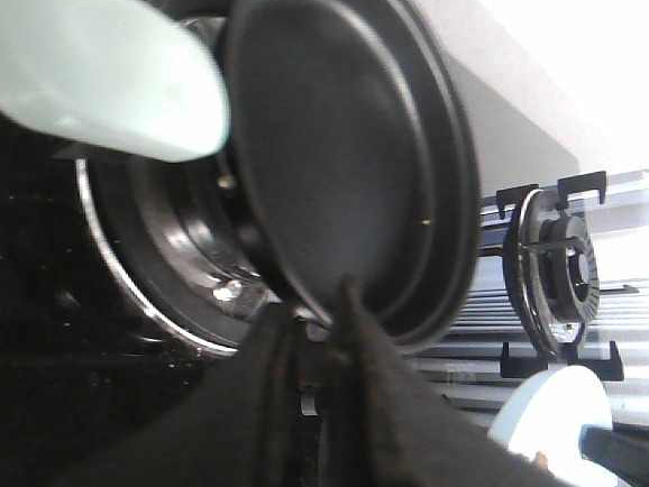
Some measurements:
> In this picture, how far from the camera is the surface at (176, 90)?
approximately 11.8 centimetres
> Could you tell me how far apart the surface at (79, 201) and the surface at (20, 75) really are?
approximately 13.5 centimetres
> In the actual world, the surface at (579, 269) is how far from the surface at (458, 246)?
approximately 35.0 centimetres
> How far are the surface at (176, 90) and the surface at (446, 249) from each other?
approximately 18.1 centimetres
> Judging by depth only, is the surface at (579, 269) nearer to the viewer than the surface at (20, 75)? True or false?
false
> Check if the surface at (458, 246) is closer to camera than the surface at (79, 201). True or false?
false
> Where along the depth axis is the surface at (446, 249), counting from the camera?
approximately 27.0 centimetres
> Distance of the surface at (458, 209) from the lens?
approximately 27.7 centimetres
